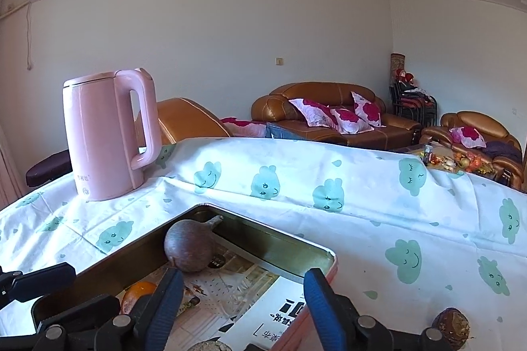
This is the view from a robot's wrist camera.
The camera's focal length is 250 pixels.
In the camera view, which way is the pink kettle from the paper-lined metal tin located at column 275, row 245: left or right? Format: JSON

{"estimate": "left"}

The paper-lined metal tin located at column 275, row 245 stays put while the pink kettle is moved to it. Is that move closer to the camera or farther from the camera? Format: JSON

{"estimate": "closer"}

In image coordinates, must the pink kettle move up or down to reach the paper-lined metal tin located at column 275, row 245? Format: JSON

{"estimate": "down"}

